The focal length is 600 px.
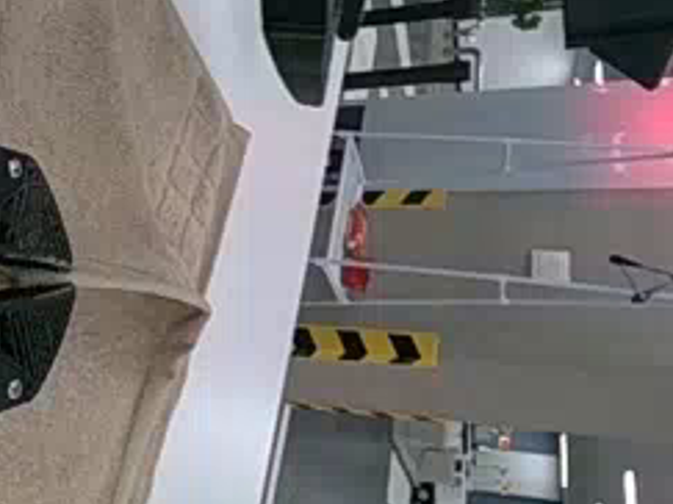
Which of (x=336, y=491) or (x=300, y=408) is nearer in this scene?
(x=300, y=408)

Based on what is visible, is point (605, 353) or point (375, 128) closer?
point (605, 353)

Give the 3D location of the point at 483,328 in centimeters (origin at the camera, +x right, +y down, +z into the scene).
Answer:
(48.9, 26.0, 208.4)

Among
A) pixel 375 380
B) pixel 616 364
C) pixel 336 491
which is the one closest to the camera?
pixel 616 364

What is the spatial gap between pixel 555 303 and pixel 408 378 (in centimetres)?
63.4

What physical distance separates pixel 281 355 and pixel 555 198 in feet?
6.574

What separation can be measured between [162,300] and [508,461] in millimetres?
15175

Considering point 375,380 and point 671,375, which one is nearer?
point 671,375

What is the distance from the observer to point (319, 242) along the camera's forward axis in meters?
2.432

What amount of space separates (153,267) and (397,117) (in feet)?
8.042

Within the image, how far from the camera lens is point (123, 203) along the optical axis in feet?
0.916

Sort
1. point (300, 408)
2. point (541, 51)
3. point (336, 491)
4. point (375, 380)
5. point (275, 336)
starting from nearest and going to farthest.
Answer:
point (275, 336) < point (375, 380) < point (300, 408) < point (336, 491) < point (541, 51)

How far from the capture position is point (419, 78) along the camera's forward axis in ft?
6.979

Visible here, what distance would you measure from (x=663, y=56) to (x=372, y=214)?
1075 millimetres

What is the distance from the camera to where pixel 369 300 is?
7.008ft

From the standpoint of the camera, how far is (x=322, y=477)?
3.792 m

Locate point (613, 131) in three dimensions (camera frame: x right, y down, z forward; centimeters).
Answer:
(104.1, -45.5, 241.0)

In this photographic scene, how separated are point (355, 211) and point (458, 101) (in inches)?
31.87

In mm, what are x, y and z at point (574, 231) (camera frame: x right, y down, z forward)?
(836, -71, 2229)

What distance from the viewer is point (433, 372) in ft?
7.279

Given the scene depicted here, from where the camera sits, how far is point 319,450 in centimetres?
368.1

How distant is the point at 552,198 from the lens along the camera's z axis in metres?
2.325

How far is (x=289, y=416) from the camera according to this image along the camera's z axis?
3089 millimetres
